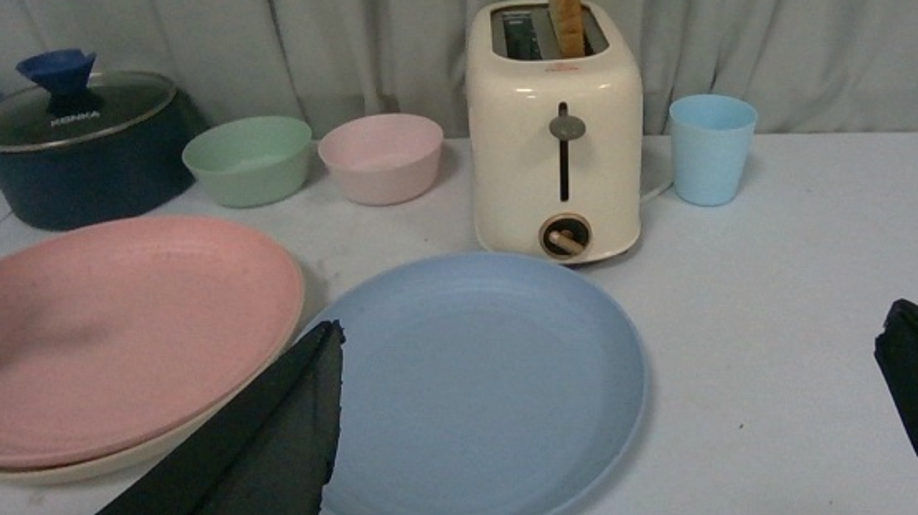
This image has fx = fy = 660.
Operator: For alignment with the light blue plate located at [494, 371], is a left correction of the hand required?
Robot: yes
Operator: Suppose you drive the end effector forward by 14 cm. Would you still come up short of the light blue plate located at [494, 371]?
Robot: yes
